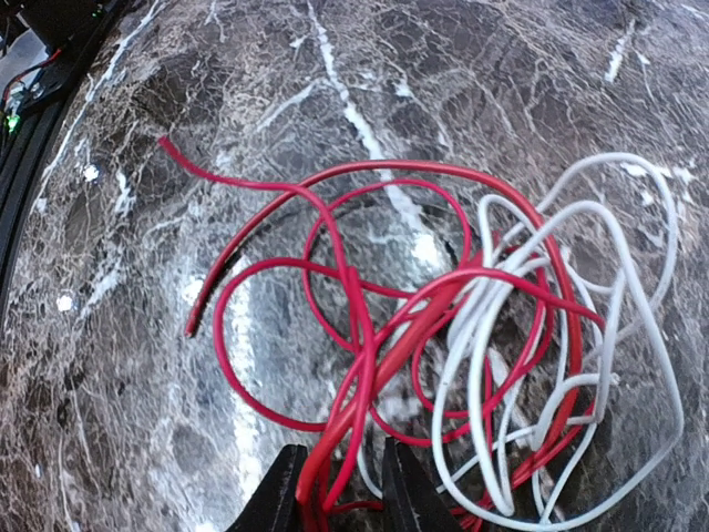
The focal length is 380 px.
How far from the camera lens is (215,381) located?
114 mm

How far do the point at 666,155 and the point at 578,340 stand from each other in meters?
0.102

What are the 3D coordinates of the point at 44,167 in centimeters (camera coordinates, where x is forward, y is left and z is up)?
(18.4, 19.1, 6.3)

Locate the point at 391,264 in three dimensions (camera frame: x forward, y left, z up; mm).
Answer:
(120, -15, 1)

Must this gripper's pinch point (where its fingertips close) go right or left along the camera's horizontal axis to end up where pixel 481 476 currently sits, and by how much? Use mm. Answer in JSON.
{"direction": "right", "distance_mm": 38}

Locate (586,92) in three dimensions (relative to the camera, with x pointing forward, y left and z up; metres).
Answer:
(0.134, -0.108, 0.078)

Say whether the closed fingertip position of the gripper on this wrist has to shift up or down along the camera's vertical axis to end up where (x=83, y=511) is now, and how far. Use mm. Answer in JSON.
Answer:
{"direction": "down", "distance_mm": 43}

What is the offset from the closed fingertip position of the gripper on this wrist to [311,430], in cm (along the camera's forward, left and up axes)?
(0.7, 1.0, 0.6)

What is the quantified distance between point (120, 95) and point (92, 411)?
0.185 m

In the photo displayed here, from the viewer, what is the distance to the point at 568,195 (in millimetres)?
118

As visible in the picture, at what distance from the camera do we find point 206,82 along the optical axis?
0.177 meters

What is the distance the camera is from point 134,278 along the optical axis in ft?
0.445

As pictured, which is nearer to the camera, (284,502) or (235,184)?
(284,502)

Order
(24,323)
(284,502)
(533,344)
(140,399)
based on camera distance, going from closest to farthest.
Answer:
(284,502) < (533,344) < (140,399) < (24,323)

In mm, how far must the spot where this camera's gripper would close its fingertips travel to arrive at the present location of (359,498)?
14

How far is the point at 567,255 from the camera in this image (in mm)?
110

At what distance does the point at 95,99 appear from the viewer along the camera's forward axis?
200 millimetres

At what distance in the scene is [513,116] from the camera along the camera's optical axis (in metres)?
0.134

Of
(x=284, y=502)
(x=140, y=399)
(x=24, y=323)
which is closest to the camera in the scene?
(x=284, y=502)

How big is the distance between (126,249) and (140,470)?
88 millimetres

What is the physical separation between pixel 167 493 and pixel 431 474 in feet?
0.281

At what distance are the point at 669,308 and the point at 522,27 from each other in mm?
153

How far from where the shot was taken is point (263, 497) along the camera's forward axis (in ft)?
0.219

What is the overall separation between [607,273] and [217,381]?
0.436ft

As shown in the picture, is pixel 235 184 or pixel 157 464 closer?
pixel 157 464

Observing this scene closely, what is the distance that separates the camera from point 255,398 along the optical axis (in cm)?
11.0
